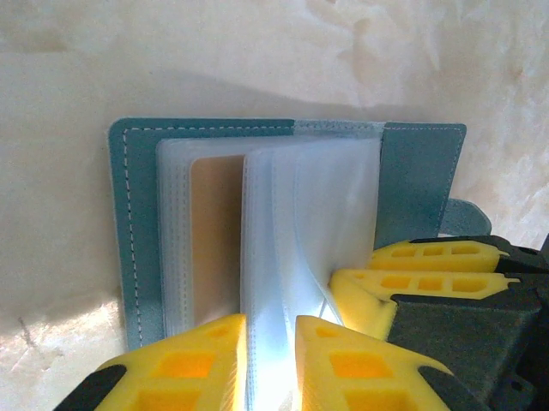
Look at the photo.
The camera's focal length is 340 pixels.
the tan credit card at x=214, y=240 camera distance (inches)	3.7
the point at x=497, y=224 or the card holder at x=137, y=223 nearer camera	card holder at x=137, y=223
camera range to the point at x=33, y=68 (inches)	3.0
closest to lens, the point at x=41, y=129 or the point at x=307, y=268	point at x=41, y=129
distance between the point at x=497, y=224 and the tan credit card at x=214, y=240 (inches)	9.0
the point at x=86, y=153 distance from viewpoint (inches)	3.4
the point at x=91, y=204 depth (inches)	3.6
